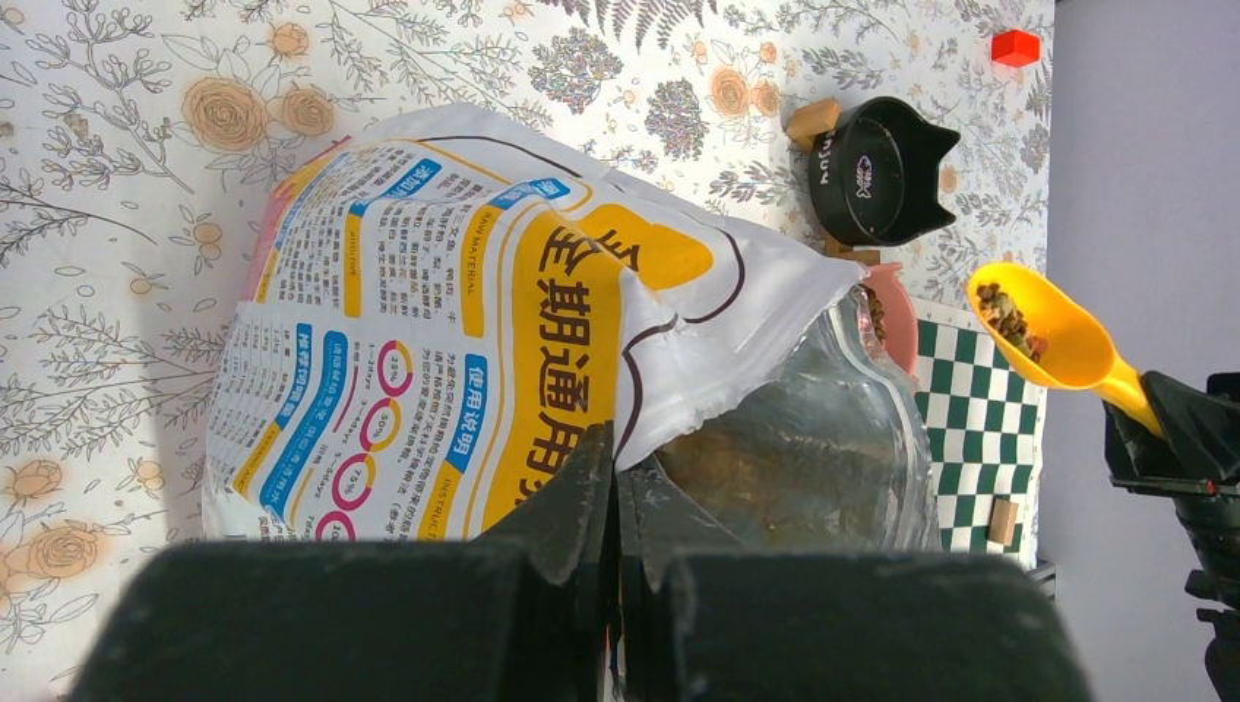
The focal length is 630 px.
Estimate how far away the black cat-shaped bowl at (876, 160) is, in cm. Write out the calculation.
Real size ≈ 12.7 cm
Edge pixels: (878, 245), (888, 96)
Size in pixels = √((888 − 878)² + (245 − 96)²) = 149 px
Depth = focal length × real size / size in pixels = 630 × 12.7 / 149 = 53.7 cm
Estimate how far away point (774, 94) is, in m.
0.536
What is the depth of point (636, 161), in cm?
47.3
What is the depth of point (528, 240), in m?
0.166
